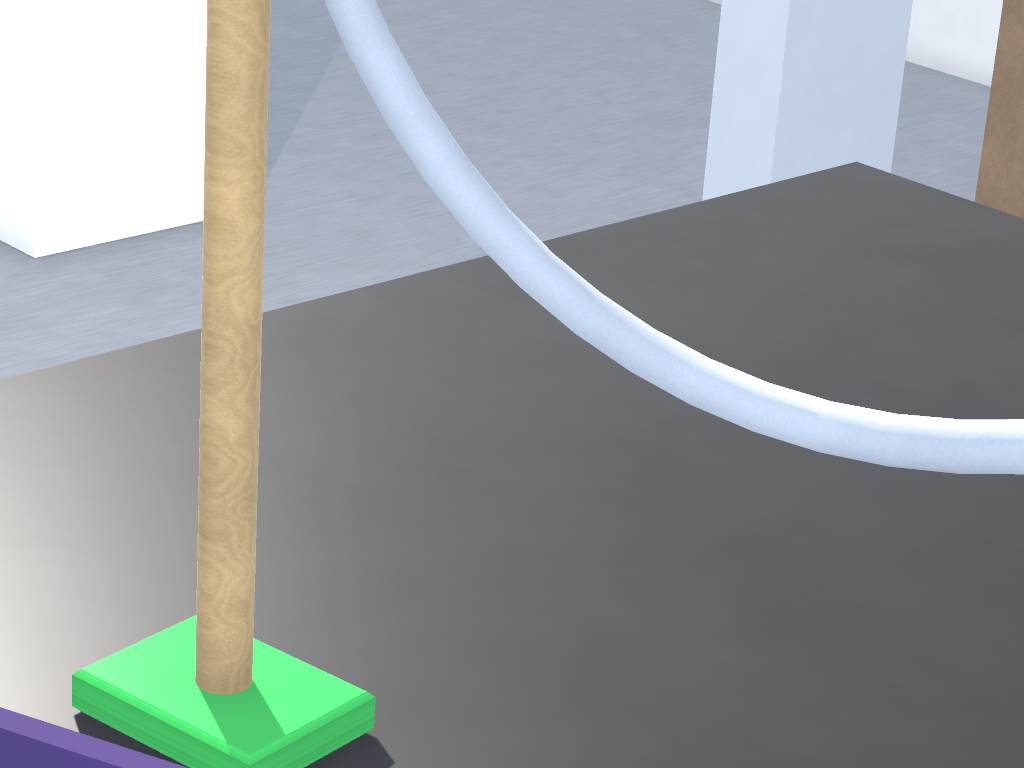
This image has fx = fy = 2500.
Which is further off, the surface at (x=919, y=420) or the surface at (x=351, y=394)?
surface at (x=351, y=394)
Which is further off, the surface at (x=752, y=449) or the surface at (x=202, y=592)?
surface at (x=752, y=449)
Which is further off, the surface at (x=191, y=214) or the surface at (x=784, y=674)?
surface at (x=191, y=214)
